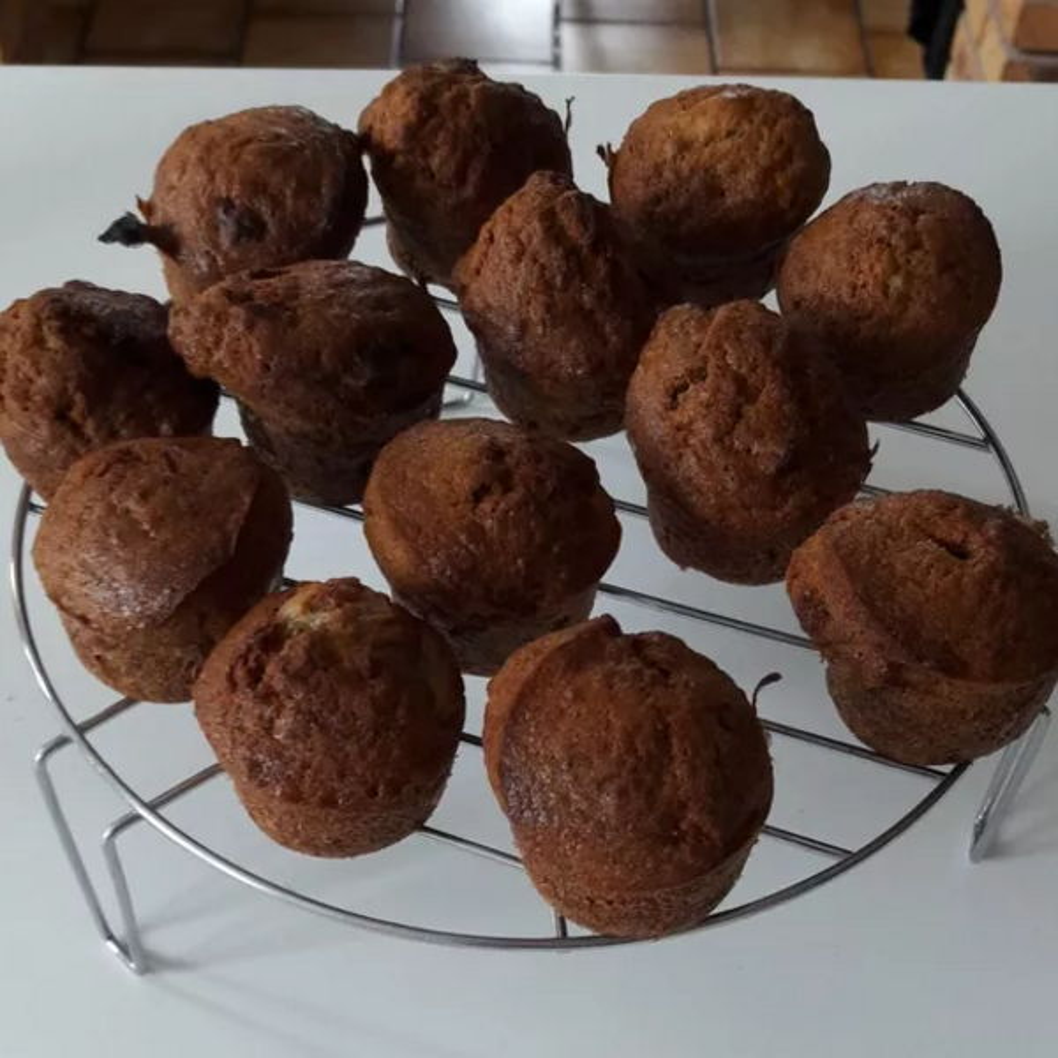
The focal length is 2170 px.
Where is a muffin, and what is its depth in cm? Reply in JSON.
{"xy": [626, 776], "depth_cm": 47.4}
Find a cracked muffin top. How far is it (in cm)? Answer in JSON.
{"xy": [332, 700], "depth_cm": 48.8}
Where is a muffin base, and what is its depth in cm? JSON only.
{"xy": [637, 903], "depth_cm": 48.2}
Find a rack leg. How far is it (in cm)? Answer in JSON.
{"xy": [73, 843], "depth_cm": 55.5}
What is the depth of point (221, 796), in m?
0.603
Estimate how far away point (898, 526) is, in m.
0.510
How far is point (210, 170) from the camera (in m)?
0.578
